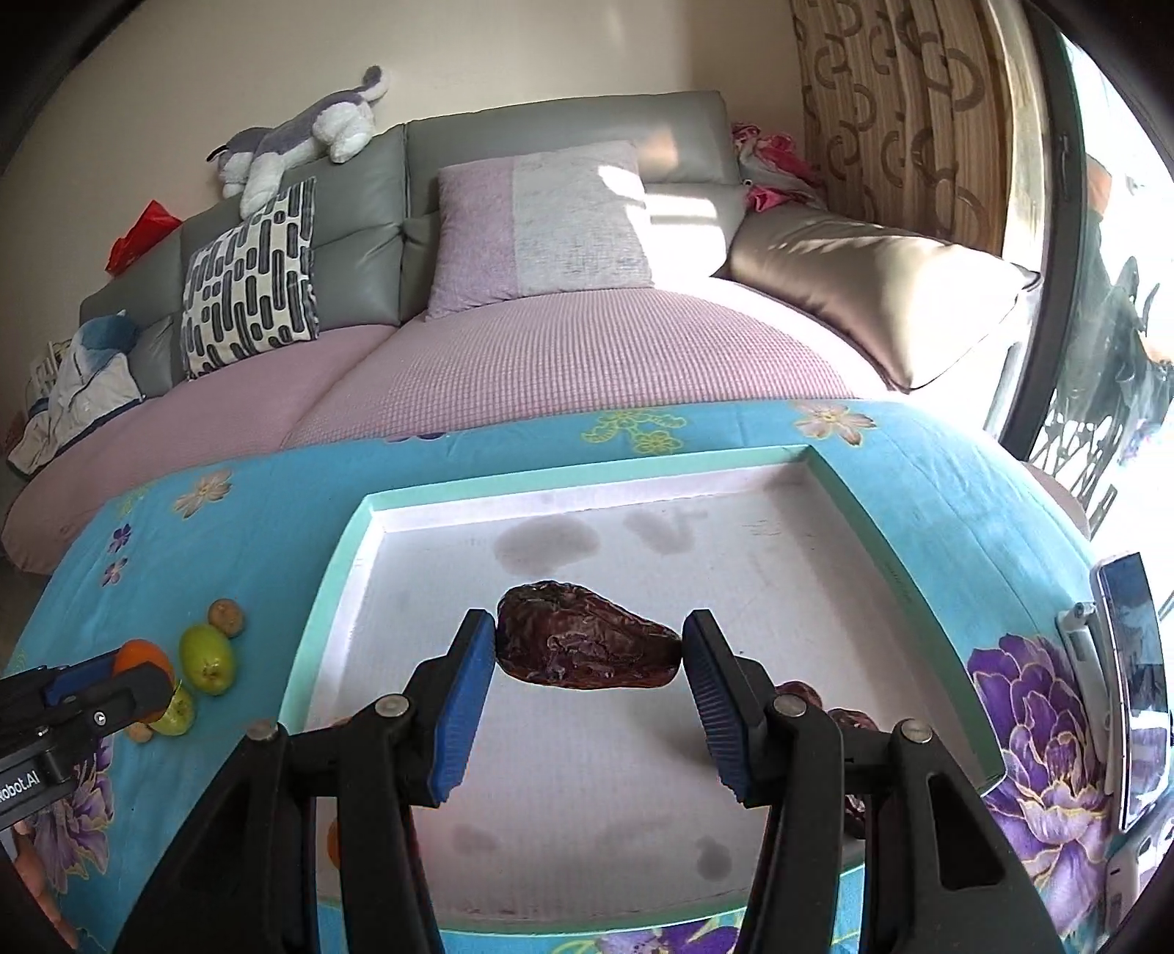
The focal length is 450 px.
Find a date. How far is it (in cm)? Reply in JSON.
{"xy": [580, 647], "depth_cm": 11.6}
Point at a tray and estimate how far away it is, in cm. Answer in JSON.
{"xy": [587, 481], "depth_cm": 26.9}
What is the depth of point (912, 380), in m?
0.400
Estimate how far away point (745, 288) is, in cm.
67.5
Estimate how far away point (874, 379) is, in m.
0.430
